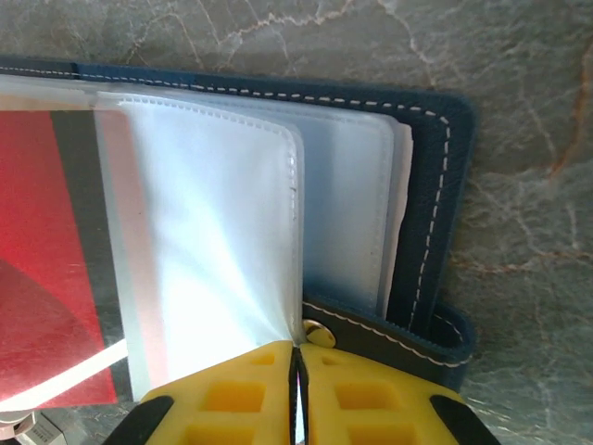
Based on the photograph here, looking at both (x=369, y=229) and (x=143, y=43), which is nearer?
(x=369, y=229)

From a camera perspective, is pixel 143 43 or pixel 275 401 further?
pixel 143 43

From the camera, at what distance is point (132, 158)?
92 millimetres

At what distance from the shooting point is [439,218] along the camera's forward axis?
0.210 feet

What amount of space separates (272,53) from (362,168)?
3.1 centimetres

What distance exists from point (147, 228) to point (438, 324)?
0.253ft

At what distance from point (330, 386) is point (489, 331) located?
0.113 ft

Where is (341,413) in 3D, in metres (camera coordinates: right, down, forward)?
(0.007, 0.032, 0.058)

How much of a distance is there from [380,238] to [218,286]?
0.148 ft

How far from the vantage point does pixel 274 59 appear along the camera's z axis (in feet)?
0.24

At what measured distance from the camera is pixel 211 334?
0.334 feet

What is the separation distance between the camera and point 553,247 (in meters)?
0.06

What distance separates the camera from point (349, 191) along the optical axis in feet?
0.22

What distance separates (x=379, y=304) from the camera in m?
0.07

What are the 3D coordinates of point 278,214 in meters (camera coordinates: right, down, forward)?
(-0.004, -0.001, 0.071)

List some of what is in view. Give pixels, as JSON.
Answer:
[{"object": "clear sleeve", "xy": [214, 232]}]

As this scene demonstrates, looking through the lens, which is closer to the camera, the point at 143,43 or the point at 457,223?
the point at 457,223

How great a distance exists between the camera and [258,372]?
0.07 metres
